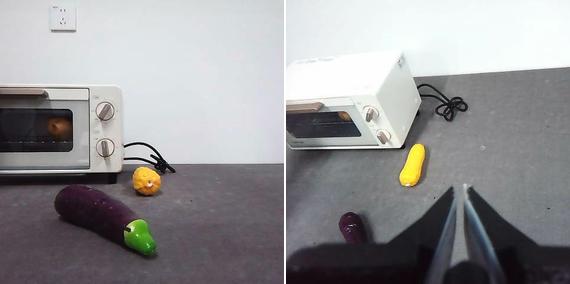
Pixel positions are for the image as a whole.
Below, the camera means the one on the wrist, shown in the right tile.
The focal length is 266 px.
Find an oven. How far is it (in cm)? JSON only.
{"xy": [346, 83], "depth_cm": 63.5}
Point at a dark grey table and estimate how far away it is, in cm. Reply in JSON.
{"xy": [553, 131], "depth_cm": 68.7}
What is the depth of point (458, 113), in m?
0.808
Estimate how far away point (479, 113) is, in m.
0.791
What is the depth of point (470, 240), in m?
0.108
